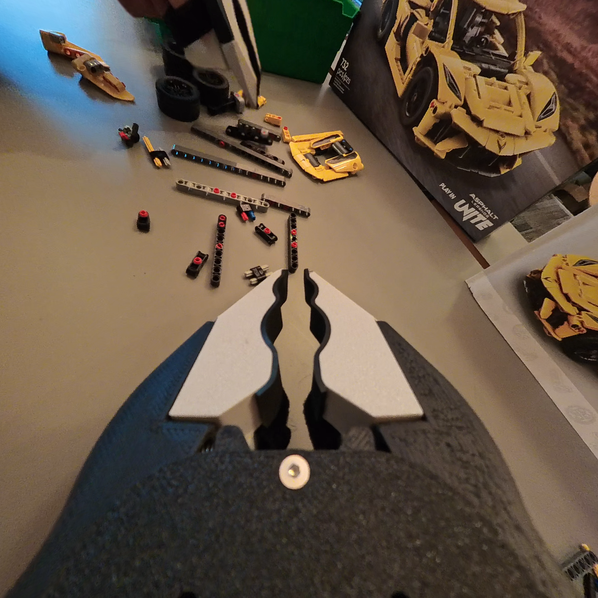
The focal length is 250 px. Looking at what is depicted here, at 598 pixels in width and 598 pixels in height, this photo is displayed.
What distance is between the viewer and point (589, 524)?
8.54 inches

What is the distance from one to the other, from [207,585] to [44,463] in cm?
15.0

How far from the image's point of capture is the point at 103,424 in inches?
5.54

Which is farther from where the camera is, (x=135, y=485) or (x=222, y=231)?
(x=222, y=231)

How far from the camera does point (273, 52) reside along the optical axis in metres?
0.383

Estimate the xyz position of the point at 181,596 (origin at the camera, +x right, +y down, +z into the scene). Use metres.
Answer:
(-0.017, 0.043, 0.036)

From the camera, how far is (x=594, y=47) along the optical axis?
242 millimetres

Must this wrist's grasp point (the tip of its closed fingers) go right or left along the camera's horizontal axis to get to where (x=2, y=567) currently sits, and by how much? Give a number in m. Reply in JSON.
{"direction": "left", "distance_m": 0.127}

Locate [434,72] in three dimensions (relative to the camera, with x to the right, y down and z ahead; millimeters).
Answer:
(182, -304, 337)

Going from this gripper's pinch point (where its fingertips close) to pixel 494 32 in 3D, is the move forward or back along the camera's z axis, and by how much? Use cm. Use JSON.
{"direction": "forward", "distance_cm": 13.3}

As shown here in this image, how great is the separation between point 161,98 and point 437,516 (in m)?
0.374

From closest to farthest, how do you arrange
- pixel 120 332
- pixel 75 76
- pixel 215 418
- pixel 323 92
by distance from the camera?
pixel 215 418 → pixel 120 332 → pixel 75 76 → pixel 323 92

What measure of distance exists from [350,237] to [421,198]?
18.3cm

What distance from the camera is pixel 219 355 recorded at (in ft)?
0.266

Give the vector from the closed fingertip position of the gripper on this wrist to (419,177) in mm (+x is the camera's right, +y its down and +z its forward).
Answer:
(192, -177, 246)

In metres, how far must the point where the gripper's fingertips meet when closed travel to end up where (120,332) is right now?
0.123

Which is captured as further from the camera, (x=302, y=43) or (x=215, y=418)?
(x=302, y=43)

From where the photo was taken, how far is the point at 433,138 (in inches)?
14.39

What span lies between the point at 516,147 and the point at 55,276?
47.9 cm

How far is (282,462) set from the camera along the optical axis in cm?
5.1

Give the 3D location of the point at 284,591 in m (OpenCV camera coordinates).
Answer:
(-0.002, 0.043, 0.037)

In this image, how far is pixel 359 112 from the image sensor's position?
434mm

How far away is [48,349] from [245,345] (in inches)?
5.70

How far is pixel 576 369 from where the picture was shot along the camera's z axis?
10.02 inches

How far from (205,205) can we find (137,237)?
6.8 centimetres

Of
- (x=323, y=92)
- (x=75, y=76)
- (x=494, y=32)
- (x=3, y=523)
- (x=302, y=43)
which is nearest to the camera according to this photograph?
(x=3, y=523)

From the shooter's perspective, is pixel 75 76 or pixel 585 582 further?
pixel 75 76
